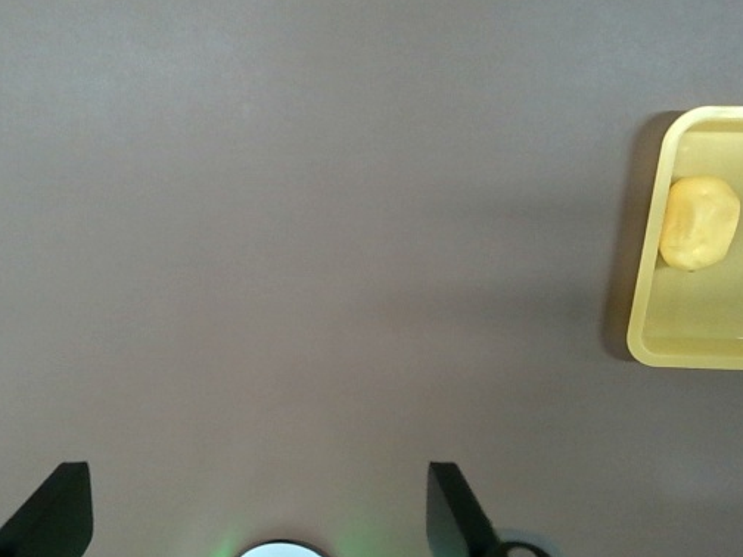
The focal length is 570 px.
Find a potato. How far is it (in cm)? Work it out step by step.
Location: (702, 208)
Edge pixels: (691, 271), (709, 175)
Apparent size = √((709 - 691)² + (271 - 175)²) = 98 px
Actual size ≈ 9.1 cm
Depth = focal length × actual size / apparent size = 570 × 9.1 / 98 = 52.9 cm
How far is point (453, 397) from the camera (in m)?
0.641
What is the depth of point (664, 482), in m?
0.646
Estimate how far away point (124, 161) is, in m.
0.604
